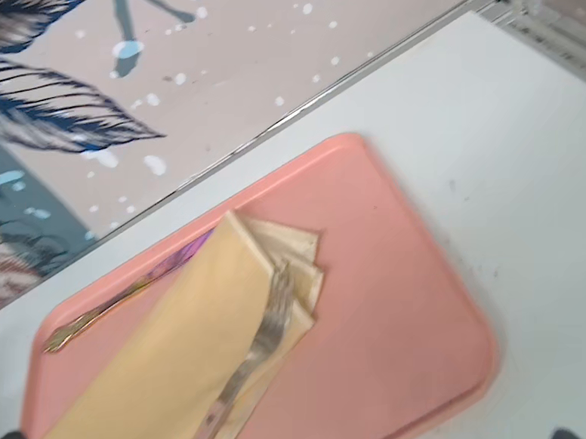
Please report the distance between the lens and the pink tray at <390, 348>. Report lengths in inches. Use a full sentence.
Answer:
From the lens, the pink tray at <390, 348> is about 14.1 in away.
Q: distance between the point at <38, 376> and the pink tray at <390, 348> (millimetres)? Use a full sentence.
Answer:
The 3D distance between the point at <38, 376> and the pink tray at <390, 348> comes to 344 mm.
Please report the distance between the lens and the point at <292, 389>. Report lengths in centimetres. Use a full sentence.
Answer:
Looking through the camera, the point at <292, 389> is about 37.4 cm away.
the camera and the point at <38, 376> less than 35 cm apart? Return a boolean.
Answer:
False
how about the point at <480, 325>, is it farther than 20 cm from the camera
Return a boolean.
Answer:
True
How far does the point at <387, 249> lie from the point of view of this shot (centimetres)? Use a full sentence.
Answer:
The point at <387, 249> lies at roughly 40.4 cm from the camera.
